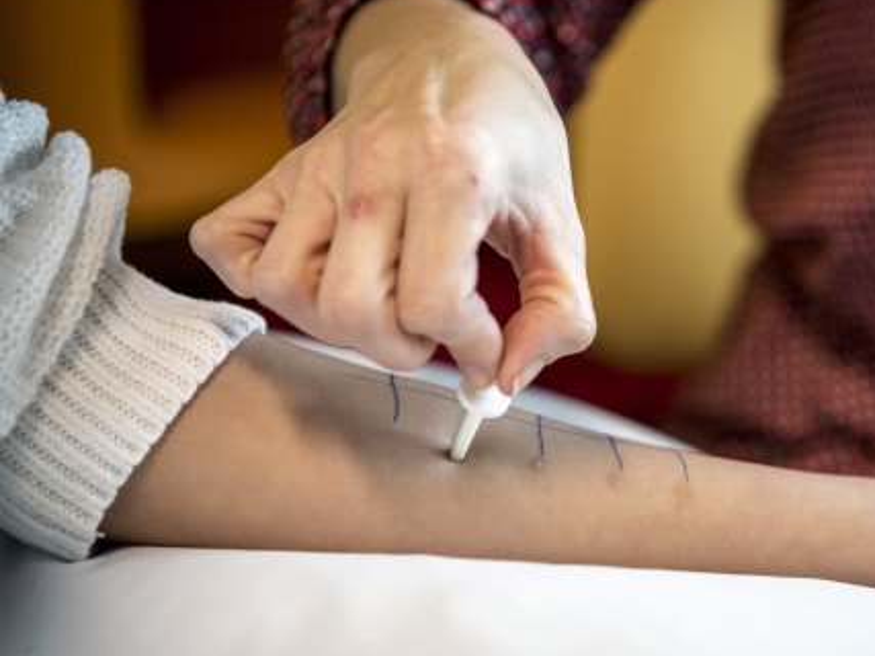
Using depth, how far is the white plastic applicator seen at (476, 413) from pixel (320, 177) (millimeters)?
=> Around 99 millimeters, point to point.
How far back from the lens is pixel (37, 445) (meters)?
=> Maybe 0.71 meters.
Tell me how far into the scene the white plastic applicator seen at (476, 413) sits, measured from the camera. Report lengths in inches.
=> About 27 inches.
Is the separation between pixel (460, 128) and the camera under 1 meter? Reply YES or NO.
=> YES
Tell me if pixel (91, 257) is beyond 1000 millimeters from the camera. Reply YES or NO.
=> NO
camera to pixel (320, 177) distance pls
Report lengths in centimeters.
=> Depth: 66 centimeters.
